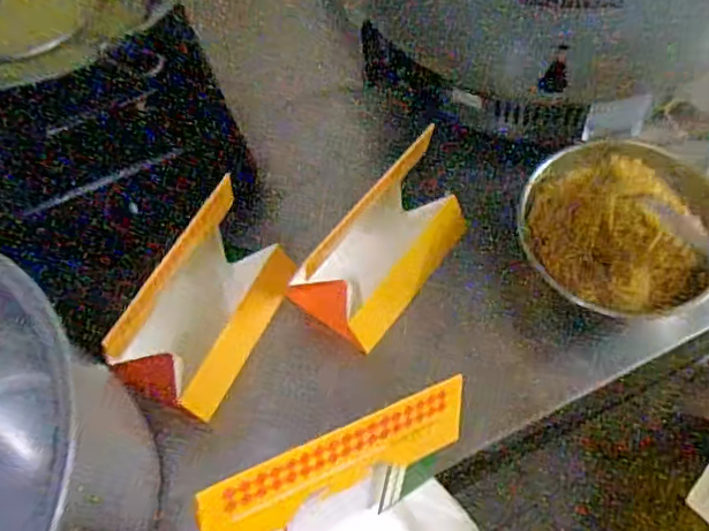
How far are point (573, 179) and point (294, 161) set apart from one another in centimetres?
32.3

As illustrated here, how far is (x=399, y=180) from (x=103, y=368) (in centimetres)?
33.3

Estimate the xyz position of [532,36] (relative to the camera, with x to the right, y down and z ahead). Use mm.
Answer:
(183, -236, 637)

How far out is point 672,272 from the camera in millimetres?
571

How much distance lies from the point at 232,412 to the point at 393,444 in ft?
0.934

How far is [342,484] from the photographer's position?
398mm

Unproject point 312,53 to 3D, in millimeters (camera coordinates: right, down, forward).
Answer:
(-47, -250, 743)

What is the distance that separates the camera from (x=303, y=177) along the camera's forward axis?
0.760 metres

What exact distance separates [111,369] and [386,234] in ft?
0.956

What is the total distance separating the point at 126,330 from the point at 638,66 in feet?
1.837

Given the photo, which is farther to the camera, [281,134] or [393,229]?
[281,134]

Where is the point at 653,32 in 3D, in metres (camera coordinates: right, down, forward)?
(0.309, -0.241, 0.635)

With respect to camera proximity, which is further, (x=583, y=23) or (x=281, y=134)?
(x=281, y=134)

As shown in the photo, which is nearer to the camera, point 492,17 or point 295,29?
point 492,17

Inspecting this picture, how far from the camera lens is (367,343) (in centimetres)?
64.1

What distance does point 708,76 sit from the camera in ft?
2.167

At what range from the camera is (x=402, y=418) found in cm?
39.6

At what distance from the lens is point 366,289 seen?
2.158 feet

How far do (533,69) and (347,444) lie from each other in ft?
1.477

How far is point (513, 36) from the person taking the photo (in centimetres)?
63.8

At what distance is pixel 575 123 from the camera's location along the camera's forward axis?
66.2cm
